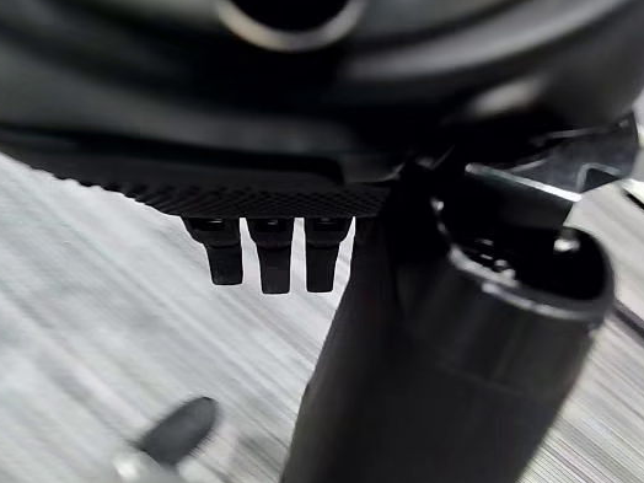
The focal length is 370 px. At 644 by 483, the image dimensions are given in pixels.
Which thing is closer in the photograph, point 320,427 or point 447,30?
point 447,30

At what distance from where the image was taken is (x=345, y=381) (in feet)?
0.195

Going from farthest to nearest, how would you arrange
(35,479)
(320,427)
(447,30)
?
(35,479)
(320,427)
(447,30)

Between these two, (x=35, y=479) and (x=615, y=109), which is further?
(x=35, y=479)

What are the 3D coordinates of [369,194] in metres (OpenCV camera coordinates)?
(0.007, -0.007, 0.059)

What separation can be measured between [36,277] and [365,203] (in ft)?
2.366

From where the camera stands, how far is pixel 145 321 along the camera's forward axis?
605mm

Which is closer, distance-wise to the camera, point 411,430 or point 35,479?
point 411,430

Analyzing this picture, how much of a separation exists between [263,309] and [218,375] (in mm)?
131

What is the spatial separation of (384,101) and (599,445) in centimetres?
89.3

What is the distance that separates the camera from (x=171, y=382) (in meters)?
0.573

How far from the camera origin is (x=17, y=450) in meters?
0.493

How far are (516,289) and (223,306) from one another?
25.13 inches

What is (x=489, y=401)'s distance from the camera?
0.153 ft

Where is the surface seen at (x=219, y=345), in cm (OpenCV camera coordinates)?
(-17.2, 17.5, 61.3)

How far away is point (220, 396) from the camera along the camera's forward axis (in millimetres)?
580

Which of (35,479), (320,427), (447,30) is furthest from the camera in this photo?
(35,479)

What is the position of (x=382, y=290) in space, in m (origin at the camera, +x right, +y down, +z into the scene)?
(0.009, 0.007, 0.054)

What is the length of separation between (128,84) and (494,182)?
0.048 meters

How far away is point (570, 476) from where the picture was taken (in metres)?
0.641

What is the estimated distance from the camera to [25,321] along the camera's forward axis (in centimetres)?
56.8

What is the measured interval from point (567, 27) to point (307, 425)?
76mm

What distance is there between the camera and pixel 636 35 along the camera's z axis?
0.254 feet
